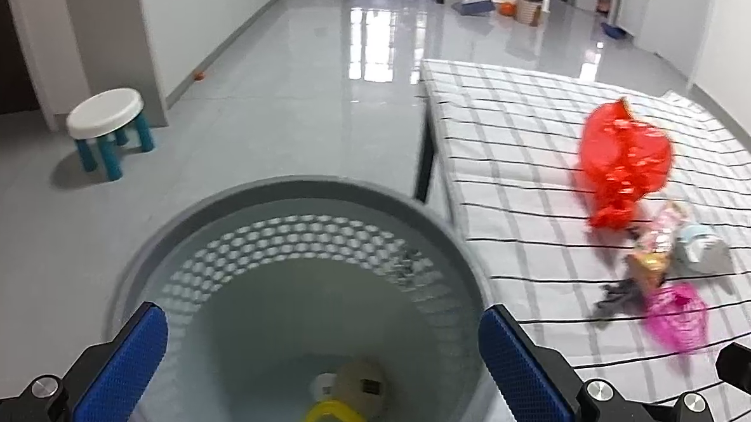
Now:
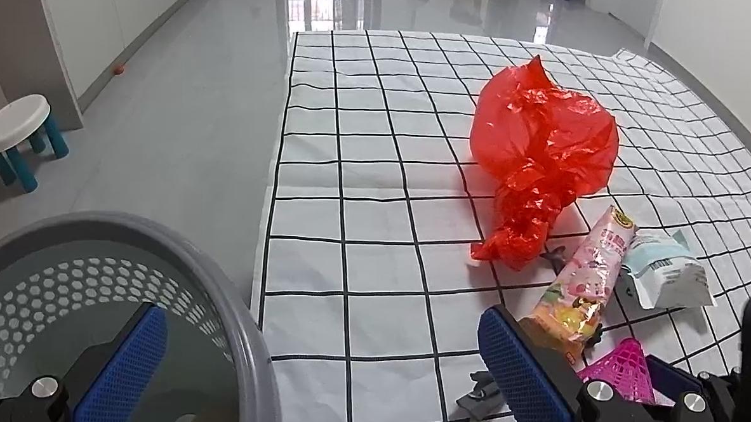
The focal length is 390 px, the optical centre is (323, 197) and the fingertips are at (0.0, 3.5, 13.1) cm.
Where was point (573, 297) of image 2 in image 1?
[650, 250]
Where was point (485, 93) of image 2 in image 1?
[589, 120]
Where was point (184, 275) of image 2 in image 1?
[410, 225]
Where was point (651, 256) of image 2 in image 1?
[695, 231]
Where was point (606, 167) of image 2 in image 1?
[665, 173]
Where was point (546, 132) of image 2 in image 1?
[628, 148]
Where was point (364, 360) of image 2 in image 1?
[536, 281]
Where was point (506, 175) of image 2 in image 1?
[605, 173]
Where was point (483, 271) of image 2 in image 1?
[593, 236]
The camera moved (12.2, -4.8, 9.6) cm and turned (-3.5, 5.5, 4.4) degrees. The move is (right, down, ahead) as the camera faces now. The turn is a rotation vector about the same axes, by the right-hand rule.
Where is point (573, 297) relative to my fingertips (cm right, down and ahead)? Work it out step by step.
Same point in image 1: (650, 250)
Lens distortion: too large to triangulate
Estimated depth ~ 17.8 cm
Right of the camera ~ 13.8 cm
Down from the camera ~ 5.5 cm
Offset = (right, down, depth) - fingertips = (13.8, 5.5, 17.8) - (0.0, 3.5, 13.1) = (13.8, 2.0, 4.7) cm
Between the fingers? no
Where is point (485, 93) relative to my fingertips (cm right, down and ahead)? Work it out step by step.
Same point in image 1: (589, 120)
Lens distortion: too large to triangulate
Estimated depth ~ 25.3 cm
Right of the camera ~ 11.5 cm
Down from the camera ~ -7.4 cm
Offset = (right, down, depth) - fingertips = (11.5, -7.4, 25.3) - (0.0, 3.5, 13.1) = (11.5, -10.9, 12.2) cm
Between the fingers? no
